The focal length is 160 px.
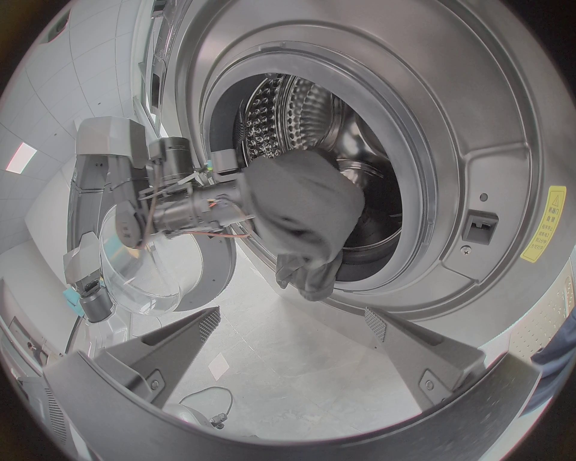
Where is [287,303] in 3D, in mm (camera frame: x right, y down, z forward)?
(-1, 252, 506)

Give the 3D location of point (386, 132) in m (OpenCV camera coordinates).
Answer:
(0.054, -0.054, 0.068)

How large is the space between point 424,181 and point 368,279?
13.5cm

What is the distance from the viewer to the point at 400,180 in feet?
0.260

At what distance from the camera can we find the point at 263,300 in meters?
0.542

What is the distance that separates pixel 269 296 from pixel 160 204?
483 millimetres

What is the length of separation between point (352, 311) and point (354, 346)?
184 mm

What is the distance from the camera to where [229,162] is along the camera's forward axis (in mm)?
204

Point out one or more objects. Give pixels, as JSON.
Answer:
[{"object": "glass door", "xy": [140, 269]}]

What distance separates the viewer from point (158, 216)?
0.172 metres

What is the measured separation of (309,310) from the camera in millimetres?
440

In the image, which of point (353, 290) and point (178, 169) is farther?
point (353, 290)

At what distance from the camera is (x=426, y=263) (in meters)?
0.101

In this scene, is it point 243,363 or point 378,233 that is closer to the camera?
point 378,233

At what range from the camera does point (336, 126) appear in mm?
323

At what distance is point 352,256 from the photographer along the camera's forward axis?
26.0cm

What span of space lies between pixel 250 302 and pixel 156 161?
0.540m

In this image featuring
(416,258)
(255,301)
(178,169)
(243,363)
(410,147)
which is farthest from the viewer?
(255,301)
